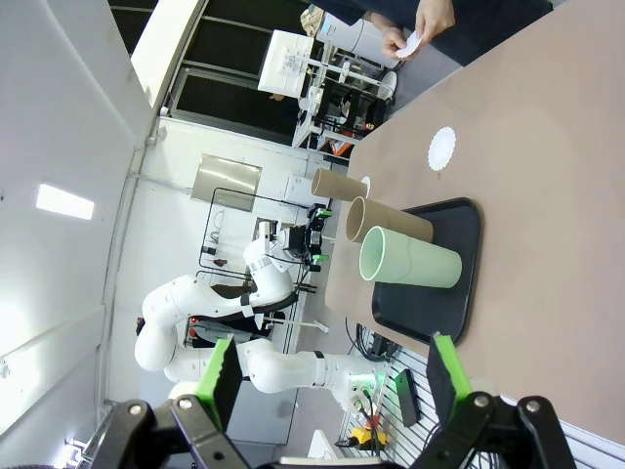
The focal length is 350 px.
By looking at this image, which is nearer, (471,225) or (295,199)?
(471,225)

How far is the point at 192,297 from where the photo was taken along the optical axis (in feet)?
2.920

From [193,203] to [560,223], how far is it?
4.293m

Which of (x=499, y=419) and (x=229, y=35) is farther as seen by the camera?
(x=229, y=35)

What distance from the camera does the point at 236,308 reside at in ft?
3.062

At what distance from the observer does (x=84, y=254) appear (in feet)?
9.664

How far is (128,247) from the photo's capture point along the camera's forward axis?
156.85 inches

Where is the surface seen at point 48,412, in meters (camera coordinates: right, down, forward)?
(-2.405, 1.545, 2.252)

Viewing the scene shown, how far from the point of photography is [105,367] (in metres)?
3.731

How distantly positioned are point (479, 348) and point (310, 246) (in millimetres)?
425

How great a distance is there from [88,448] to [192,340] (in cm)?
183.0

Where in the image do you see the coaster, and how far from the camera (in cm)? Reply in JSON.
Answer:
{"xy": [441, 149], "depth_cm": 69.0}

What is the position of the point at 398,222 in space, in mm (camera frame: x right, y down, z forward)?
(160, -37, 649)

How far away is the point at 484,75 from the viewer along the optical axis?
57.1 centimetres

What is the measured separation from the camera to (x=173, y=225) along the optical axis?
13.617 feet

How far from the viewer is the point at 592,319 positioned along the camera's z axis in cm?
30.4

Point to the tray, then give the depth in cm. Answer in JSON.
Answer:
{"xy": [459, 283], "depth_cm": 55.9}

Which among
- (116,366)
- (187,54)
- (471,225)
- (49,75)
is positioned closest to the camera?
(471,225)

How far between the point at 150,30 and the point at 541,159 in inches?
195.43
